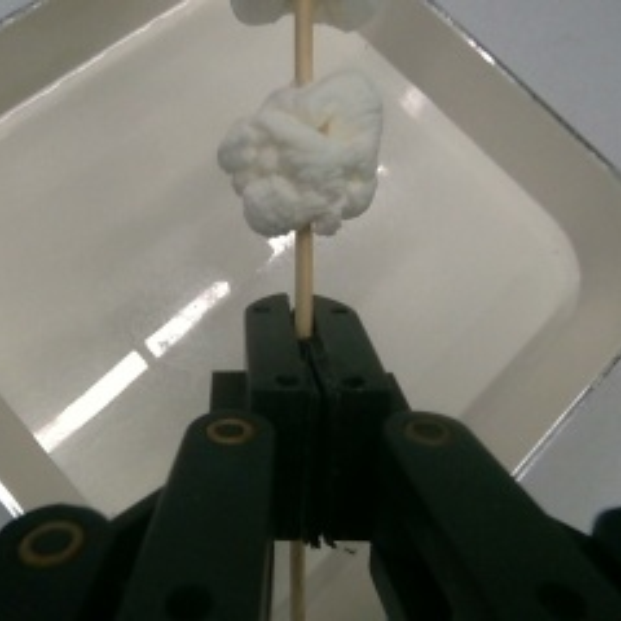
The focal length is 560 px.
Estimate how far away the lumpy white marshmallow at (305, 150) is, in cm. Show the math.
Real size: about 2.4 cm
Opposite edges: (286, 89), (332, 233)
Apparent size = sqrt((332 - 286)^2 + (233 - 89)^2) = 151 px
Depth = focal length * real size / apparent size = 560 * 2.4 / 151 = 8.9 cm
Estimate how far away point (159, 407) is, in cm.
12.4
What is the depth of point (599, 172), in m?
0.14
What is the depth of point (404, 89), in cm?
15.4
